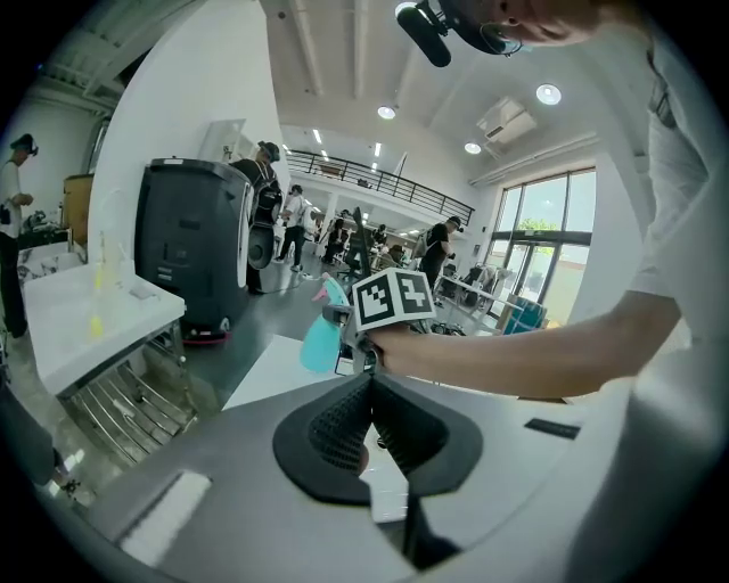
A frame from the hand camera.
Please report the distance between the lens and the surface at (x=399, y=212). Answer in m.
about 5.273 metres
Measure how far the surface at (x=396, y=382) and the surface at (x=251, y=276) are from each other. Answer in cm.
about 199.8 centimetres
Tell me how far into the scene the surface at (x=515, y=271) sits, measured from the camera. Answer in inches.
about 150.7 inches
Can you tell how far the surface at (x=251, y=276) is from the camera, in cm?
about 163.9 centimetres
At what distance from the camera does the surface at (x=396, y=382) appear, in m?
about 0.091 metres
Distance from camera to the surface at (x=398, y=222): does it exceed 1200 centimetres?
nope
